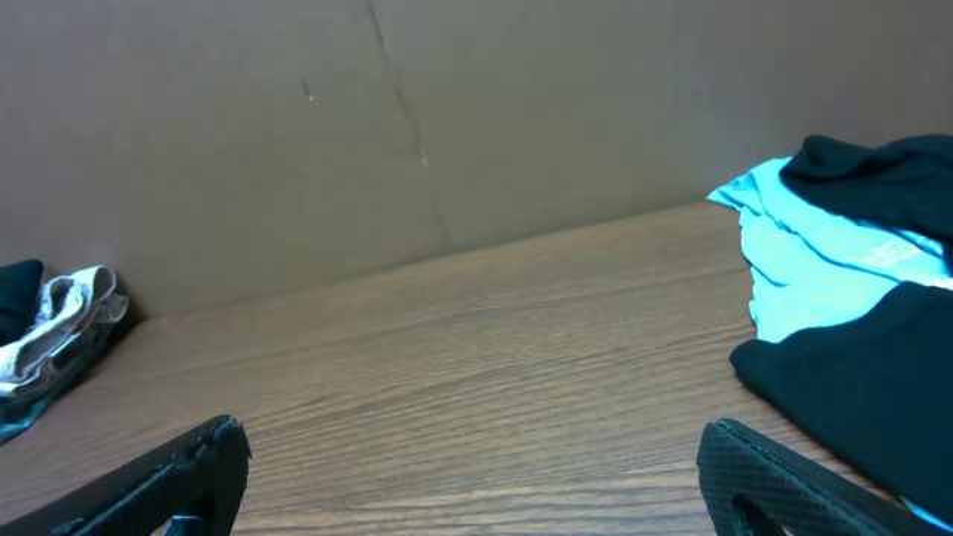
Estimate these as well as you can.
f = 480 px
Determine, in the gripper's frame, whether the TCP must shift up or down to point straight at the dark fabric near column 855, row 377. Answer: down
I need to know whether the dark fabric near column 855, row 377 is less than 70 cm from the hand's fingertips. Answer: yes
